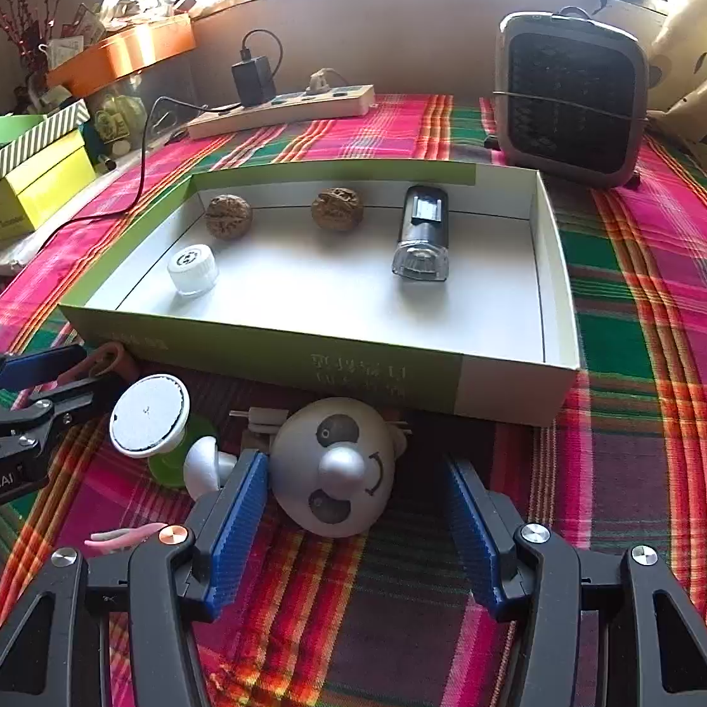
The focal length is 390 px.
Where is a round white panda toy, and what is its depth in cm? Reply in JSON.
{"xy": [333, 456], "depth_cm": 11.0}
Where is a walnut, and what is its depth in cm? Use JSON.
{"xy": [337, 208], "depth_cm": 20.9}
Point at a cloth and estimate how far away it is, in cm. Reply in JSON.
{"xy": [664, 437], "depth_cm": 11.7}
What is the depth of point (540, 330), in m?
0.16
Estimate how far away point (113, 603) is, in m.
0.06
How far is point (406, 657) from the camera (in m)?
0.09
